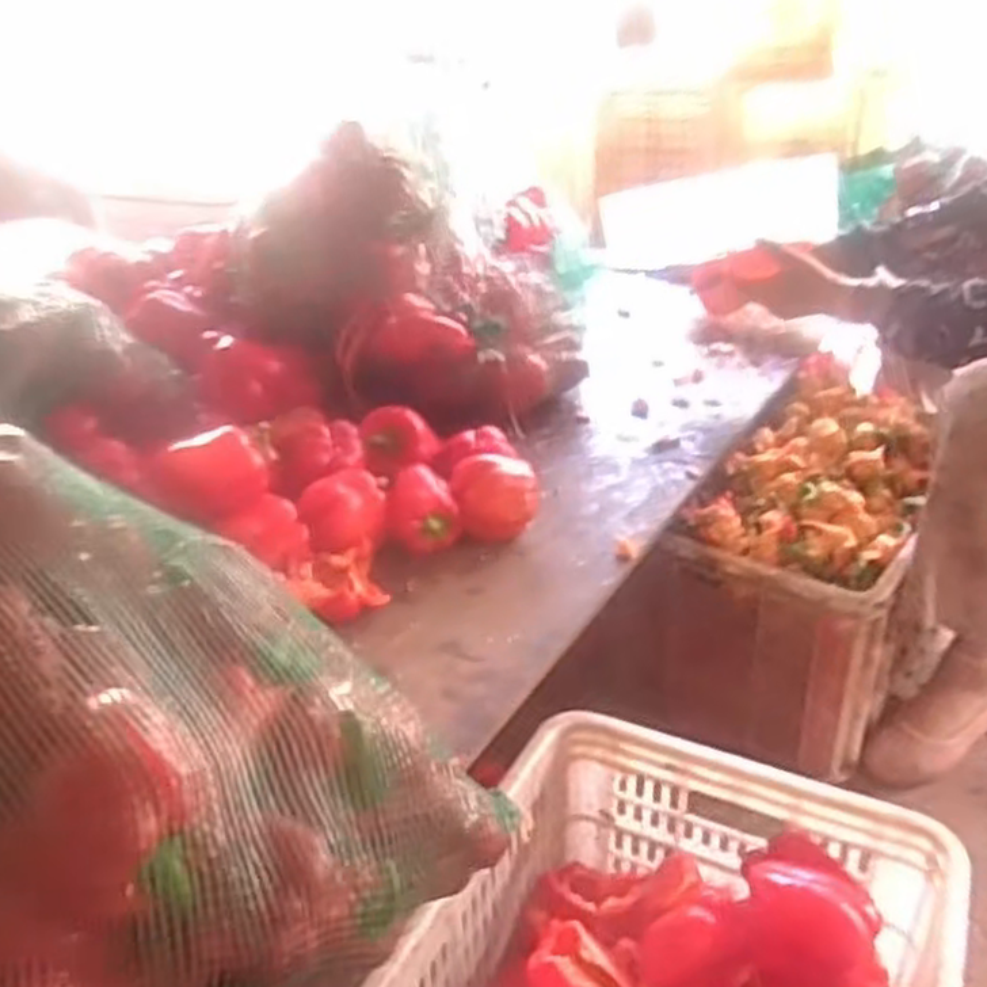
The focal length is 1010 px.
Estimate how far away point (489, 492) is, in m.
1.011
